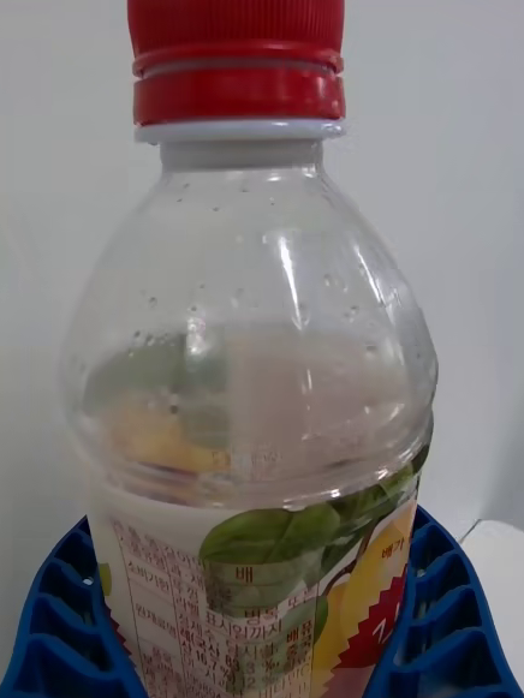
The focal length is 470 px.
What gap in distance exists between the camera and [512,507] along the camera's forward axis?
81.6cm

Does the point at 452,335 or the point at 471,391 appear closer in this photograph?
the point at 452,335

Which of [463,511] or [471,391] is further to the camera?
[463,511]

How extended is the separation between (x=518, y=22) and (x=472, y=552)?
2.117ft

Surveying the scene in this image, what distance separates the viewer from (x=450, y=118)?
349mm

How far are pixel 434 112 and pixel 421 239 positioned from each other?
89mm

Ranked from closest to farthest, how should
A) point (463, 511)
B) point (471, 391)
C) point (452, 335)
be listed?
1. point (452, 335)
2. point (471, 391)
3. point (463, 511)

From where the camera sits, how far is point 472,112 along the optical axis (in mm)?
370

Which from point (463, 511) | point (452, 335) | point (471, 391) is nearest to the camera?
point (452, 335)

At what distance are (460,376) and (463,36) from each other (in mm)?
309

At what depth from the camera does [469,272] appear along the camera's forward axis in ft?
1.449

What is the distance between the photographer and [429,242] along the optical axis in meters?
0.374

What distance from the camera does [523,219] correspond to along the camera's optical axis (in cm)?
49.7

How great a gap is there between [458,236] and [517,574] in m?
0.513

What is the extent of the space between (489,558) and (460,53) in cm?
64.5

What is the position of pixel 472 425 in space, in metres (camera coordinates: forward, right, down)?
(0.575, 0.257, 0.094)

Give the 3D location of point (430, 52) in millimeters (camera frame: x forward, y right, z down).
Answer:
(312, 113, -198)

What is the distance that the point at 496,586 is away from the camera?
2.042 feet

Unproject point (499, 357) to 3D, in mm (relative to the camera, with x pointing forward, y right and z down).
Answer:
(567, 286, 10)

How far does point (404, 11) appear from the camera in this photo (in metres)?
0.290

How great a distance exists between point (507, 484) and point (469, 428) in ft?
0.927

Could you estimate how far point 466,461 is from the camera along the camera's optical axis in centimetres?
60.2
